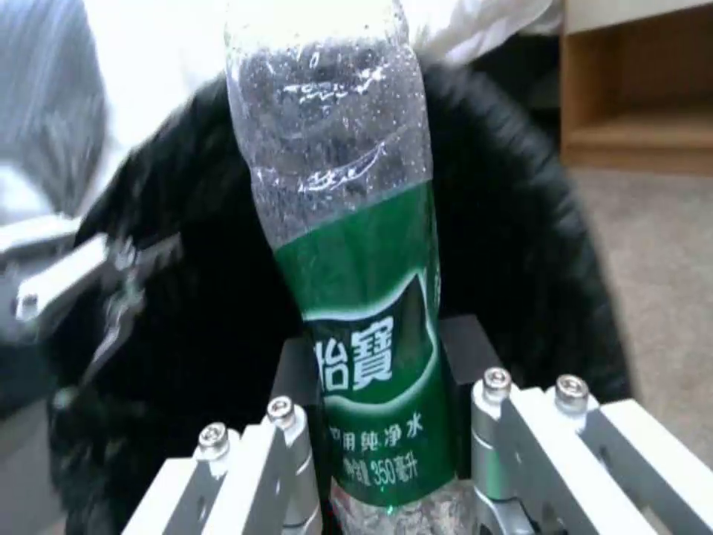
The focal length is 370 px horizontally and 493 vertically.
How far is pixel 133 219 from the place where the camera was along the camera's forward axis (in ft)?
0.665

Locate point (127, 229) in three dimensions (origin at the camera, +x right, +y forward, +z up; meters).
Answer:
(-0.127, 0.201, 0.014)

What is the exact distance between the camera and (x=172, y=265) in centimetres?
21.3

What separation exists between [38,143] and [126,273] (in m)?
0.341

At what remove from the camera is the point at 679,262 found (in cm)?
64.2

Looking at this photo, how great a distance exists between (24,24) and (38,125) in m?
0.083

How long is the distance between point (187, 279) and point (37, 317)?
0.259 ft

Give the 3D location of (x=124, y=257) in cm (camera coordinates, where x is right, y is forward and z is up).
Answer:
(-12.0, 18.6, 0.2)

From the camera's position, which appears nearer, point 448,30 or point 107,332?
point 107,332

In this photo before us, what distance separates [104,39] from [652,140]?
110.0cm

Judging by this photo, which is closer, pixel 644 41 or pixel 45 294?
pixel 45 294

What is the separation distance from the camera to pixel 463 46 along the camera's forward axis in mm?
773

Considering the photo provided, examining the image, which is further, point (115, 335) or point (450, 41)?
point (450, 41)

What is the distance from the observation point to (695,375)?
1.564 feet

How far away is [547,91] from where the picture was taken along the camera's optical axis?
104.0 centimetres

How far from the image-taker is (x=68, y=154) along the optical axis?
1.366 feet

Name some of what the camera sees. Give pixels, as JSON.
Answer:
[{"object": "bottle", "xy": [356, 296]}]

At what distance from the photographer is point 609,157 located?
37.27 inches
